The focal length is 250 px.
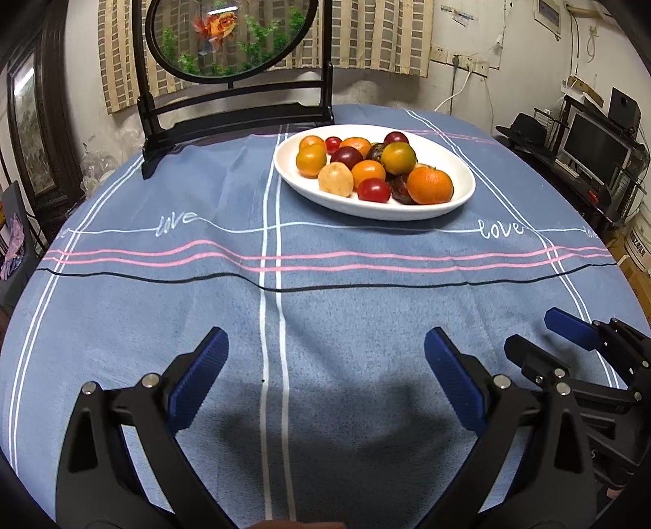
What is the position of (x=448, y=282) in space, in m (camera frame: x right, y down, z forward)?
(0.103, 0.020, 0.192)

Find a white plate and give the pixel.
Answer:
[456,197]

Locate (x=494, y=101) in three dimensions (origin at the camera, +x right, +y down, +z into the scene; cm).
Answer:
(87.9, -81.1, 88.0)

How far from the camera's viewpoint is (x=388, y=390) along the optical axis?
13.5 cm

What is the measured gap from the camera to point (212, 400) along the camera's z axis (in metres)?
0.125

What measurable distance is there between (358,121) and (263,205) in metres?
0.321

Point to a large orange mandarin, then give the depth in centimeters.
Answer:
(429,185), 20.4 centimeters

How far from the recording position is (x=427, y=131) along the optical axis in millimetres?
421

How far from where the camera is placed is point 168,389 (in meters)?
0.062

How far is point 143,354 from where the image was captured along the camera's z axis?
0.140 m

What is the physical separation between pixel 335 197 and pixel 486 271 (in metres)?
0.155

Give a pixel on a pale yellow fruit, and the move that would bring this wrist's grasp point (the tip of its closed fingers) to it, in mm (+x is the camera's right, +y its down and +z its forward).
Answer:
(336, 179), offset (11, -113, 110)

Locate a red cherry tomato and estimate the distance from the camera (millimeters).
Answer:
(373, 190), 230 millimeters

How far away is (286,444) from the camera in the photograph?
11.0cm

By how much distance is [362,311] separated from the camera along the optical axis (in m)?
0.174

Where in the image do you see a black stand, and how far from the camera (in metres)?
(232, 118), 0.382 metres

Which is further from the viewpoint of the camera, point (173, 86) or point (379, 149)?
point (173, 86)

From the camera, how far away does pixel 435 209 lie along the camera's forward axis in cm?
20.4

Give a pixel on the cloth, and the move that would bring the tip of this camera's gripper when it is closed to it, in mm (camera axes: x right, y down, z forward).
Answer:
(326,285), offset (1, -14, 59)

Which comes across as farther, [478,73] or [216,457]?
[478,73]

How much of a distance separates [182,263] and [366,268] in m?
0.161

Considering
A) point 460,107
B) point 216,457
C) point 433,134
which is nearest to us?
point 216,457

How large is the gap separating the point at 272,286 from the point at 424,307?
11.8 cm
